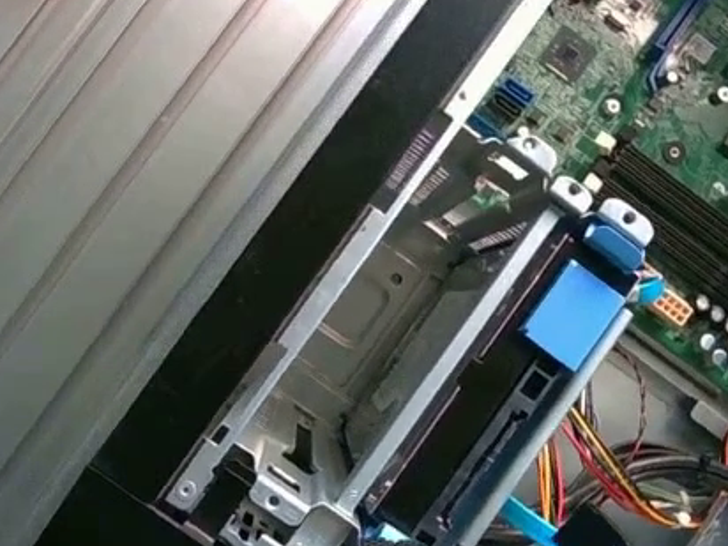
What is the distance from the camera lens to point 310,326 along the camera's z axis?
18.6 cm

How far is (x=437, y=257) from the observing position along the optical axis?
353mm

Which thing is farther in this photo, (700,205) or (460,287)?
(700,205)

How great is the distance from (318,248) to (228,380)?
1.61 inches

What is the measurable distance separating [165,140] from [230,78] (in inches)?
1.79

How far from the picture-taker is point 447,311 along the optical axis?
0.922 ft

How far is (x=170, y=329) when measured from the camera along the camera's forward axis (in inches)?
13.76

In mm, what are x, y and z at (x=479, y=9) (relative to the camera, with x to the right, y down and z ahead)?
(30, -69, 185)

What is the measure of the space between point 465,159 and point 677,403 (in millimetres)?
213

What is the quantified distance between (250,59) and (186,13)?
4.0 cm

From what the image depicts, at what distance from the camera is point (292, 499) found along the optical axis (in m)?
0.193

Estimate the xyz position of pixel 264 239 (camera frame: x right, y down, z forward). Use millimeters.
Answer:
(-26, -8, 179)

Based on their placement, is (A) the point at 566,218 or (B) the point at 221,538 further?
(A) the point at 566,218

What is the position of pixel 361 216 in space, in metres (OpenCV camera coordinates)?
(-0.001, -0.015, 0.184)

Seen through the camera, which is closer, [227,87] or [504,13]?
[504,13]

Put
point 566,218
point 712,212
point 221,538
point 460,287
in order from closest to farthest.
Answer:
point 221,538 → point 566,218 → point 460,287 → point 712,212

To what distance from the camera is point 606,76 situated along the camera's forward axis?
0.350m

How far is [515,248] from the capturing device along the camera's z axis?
20.7 cm

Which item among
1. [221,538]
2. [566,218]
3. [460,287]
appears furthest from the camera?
[460,287]

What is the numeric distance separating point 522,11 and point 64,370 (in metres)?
0.273

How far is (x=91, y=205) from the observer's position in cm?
34.9

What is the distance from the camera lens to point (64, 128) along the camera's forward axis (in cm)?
34.9

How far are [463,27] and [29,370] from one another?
0.901ft
